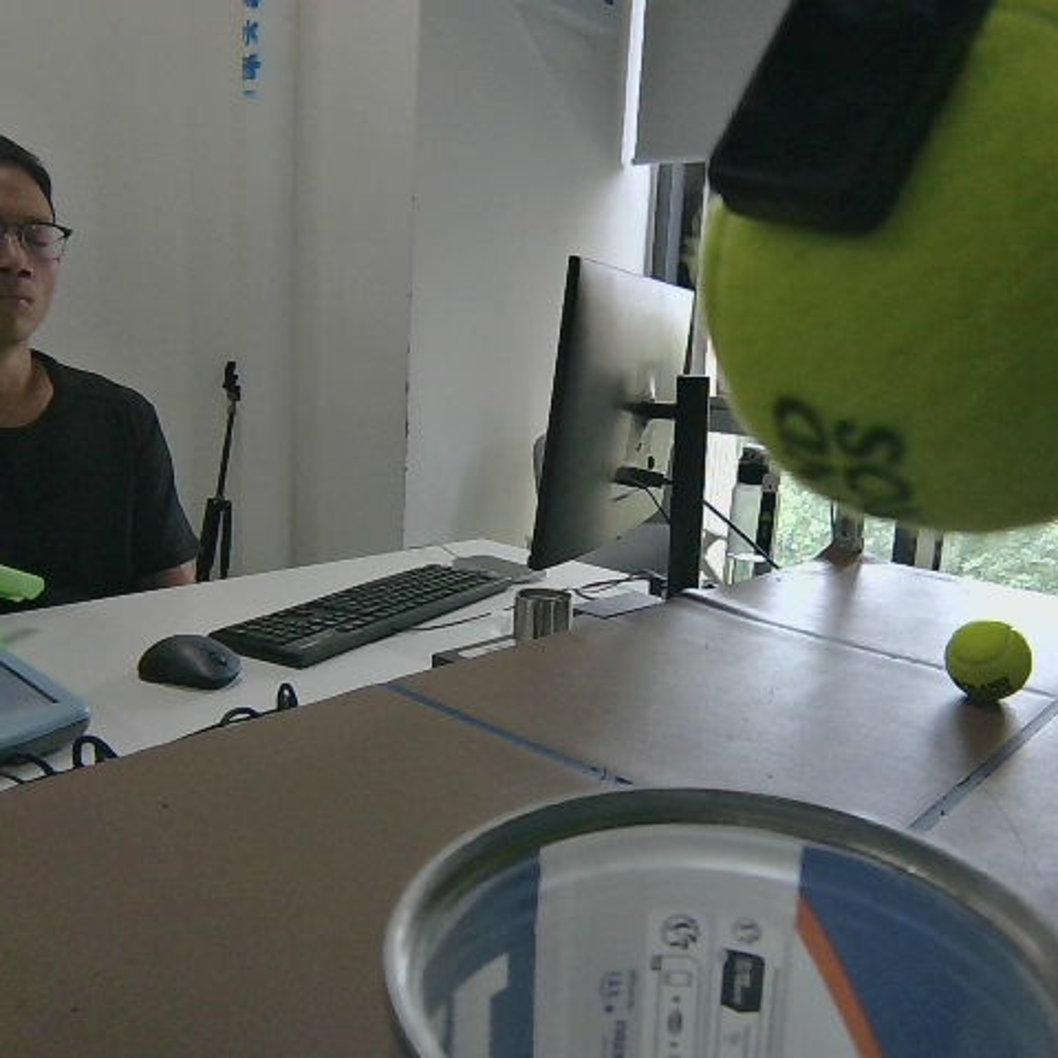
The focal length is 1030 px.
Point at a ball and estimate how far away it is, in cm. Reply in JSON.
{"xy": [986, 651], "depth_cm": 82.8}
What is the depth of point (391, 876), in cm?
51.9
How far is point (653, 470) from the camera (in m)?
1.37
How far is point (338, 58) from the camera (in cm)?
238.7
